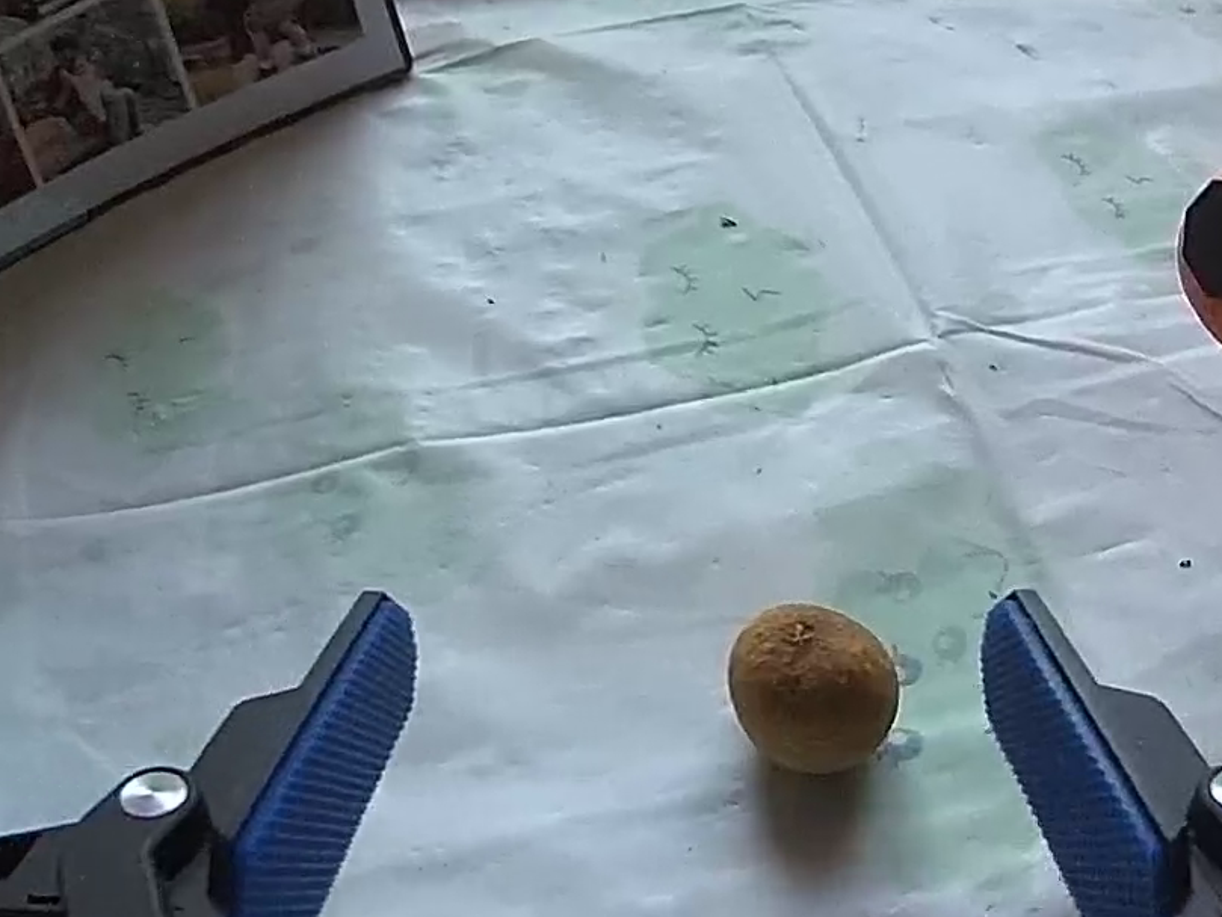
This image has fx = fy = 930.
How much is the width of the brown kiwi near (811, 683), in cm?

2.7 cm

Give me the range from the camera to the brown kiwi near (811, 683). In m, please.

0.132 m

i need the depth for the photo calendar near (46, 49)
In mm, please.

254 mm

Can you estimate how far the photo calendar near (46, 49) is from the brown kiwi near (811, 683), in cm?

31.6 cm

